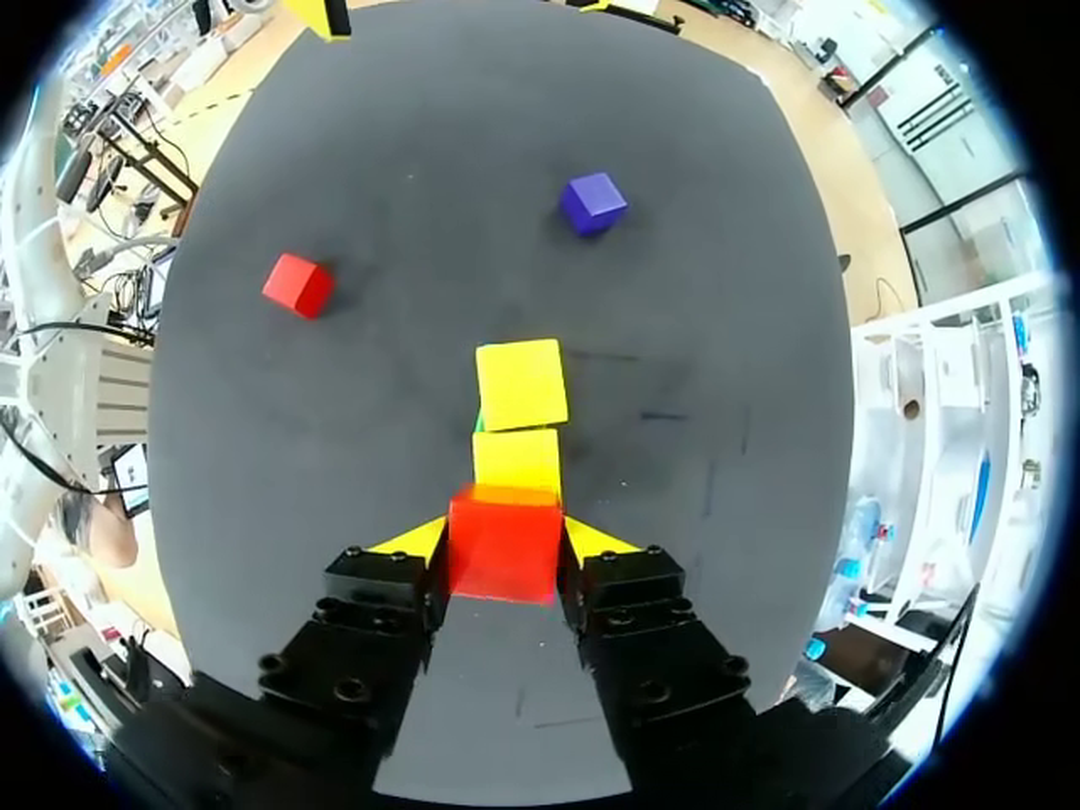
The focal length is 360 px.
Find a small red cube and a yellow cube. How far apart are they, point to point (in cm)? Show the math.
Small red cube: pixel (297, 282), depth ≈ 17.6 cm
Yellow cube: pixel (523, 392), depth ≈ 12.4 cm
Offset across the image ≈ 14.7 cm
Depth offset = 17.6 - 12.4 = 5.2 cm
Total distance = sqrt(offset across the image^2 + depth offset^2) = sqrt(14.7^2 + 5.2^2) = 15.6 cm
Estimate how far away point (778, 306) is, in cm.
24.0
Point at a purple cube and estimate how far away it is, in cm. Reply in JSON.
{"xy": [591, 203], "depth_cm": 19.7}
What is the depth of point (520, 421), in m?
0.123
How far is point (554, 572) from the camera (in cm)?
8.8
